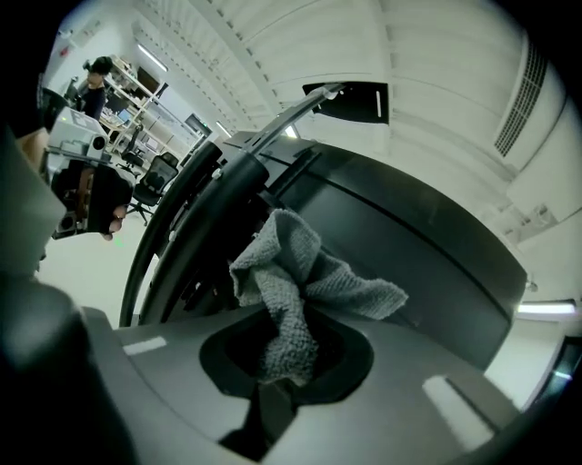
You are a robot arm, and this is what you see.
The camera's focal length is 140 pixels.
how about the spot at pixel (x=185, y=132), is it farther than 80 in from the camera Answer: Yes
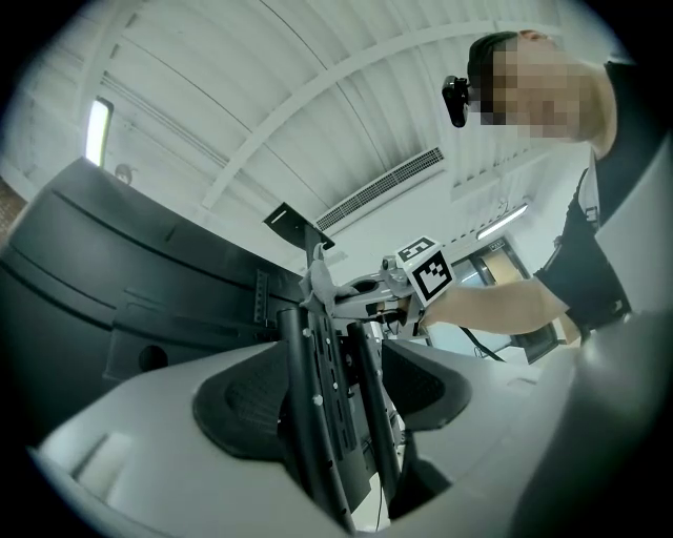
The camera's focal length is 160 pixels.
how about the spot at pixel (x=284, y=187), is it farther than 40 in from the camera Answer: Yes
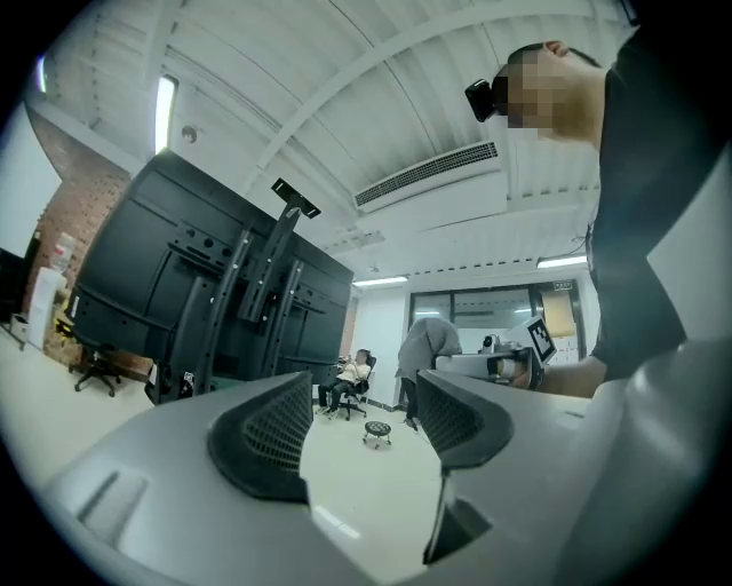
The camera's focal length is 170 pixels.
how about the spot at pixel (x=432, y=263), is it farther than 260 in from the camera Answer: No
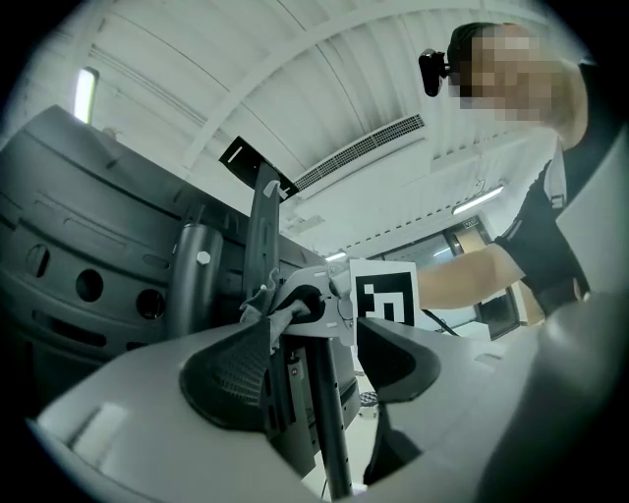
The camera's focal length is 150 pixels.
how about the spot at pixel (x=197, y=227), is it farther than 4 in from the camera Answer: Yes
